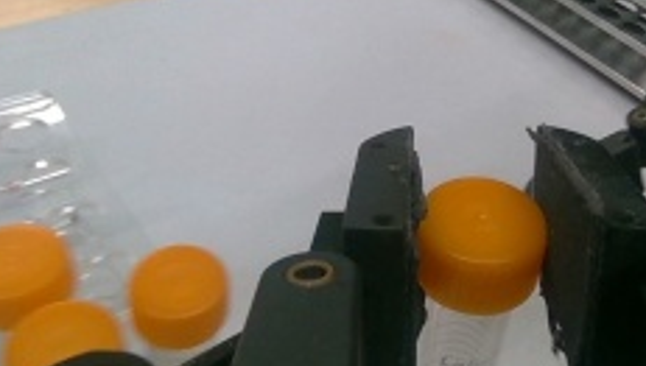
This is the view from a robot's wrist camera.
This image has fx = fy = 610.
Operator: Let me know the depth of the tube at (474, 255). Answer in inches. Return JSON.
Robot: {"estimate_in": 3.7}
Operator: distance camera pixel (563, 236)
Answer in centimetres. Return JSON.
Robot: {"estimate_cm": 8.7}
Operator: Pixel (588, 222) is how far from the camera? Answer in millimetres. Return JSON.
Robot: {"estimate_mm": 76}
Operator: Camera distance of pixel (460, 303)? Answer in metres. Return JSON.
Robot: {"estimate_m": 0.096}
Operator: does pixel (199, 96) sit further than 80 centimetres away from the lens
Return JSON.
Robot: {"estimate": false}
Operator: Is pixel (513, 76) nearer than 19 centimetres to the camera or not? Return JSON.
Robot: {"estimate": false}
